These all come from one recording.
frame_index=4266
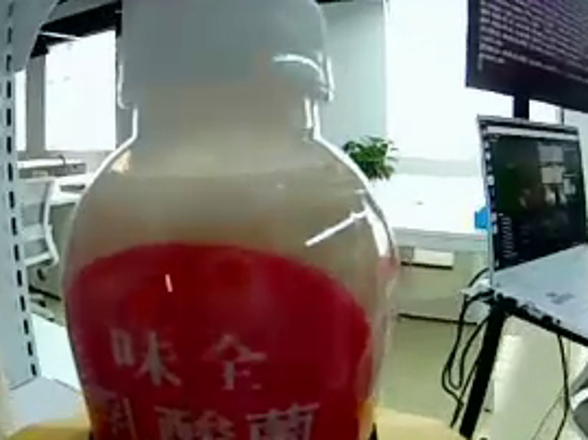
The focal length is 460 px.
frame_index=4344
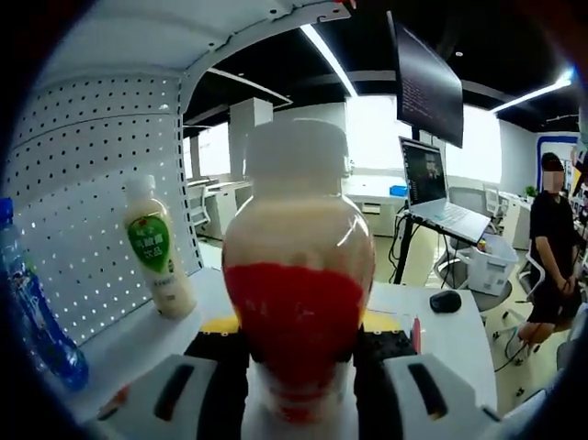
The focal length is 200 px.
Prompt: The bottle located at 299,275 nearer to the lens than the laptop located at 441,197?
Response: Yes.

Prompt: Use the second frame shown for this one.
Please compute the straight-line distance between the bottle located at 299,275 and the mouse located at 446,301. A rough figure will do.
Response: 506 millimeters.

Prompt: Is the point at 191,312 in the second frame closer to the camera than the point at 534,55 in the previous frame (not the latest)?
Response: Yes.

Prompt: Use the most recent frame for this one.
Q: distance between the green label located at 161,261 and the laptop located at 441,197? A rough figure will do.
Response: 888 millimeters.

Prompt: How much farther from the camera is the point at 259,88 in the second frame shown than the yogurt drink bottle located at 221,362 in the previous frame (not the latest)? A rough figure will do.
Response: 2946 millimeters.

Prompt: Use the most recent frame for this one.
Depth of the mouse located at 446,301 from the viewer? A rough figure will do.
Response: 354 millimeters.

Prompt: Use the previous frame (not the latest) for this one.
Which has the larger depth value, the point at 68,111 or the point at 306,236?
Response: The point at 68,111.

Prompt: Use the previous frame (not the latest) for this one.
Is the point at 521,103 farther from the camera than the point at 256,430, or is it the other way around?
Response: The point at 521,103.

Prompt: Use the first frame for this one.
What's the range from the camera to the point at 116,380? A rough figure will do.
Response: 63 millimeters.

